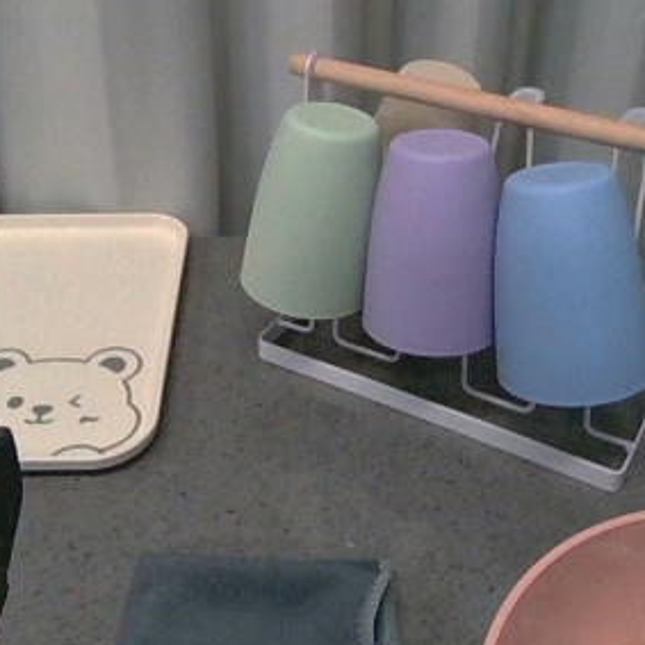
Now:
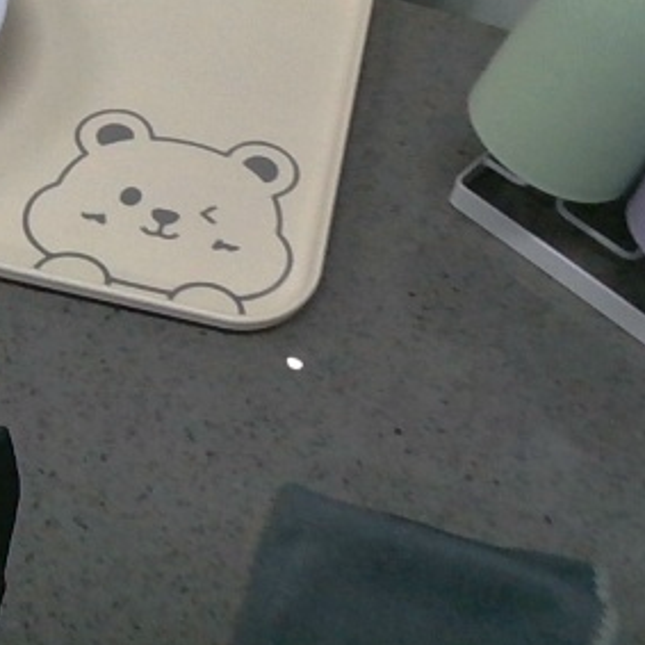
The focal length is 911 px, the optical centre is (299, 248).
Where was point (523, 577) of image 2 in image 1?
[317, 571]
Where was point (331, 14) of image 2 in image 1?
[160, 254]
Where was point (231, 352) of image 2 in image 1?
[99, 486]
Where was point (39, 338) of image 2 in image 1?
out of view
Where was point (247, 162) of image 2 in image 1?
[102, 363]
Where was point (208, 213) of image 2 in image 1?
[74, 401]
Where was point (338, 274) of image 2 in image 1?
[177, 420]
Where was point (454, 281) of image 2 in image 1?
[267, 406]
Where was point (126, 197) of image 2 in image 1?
[12, 403]
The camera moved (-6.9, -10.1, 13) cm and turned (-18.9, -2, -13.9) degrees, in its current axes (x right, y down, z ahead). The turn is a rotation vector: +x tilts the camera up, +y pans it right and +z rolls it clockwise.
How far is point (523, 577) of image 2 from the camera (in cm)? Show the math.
In image 1: (317, 571)
Lens distortion: small
Corrected for the turn = (317, 571) rotated by (18.9, 2, 13.9) degrees = (308, 260)
Disparity in y = 260 − 577 = -317 px
Pixels from centre = 260 − 248 = 12 px
Depth = (focal length × move down − pixels from centre × move ahead) ÷ disparity = (911 × (-10.1) − 12 × 13) ÷ (-317) = (-9201.1 − 156) ÷ (-317) = -9357.1 ÷ (-317) = 29.5 cm
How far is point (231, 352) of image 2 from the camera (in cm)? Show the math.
In image 1: (99, 486)
Lens distortion: small
Corrected for the turn = (99, 486) rotated by (18.9, 2, 13.9) degrees = (122, 133)
Disparity in y = 133 − 352 = -219 px
Pixels from centre = 133 − 248 = -115 px
Depth = (focal length × move down − pixels from centre × move ahead) ÷ disparity = (911 × (-10.1) − (-115) × 13) ÷ (-219) = (-9201.1 − (-1495)) ÷ (-219) = -7706.1 ÷ (-219) = 35.2 cm
